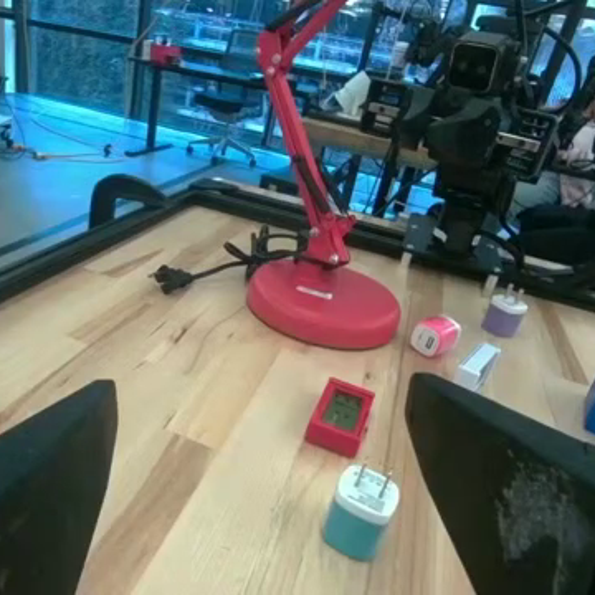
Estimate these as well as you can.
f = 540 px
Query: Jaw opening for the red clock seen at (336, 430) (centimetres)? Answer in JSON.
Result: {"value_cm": 3.4}
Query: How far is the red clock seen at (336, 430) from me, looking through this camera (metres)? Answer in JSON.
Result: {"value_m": 0.343}
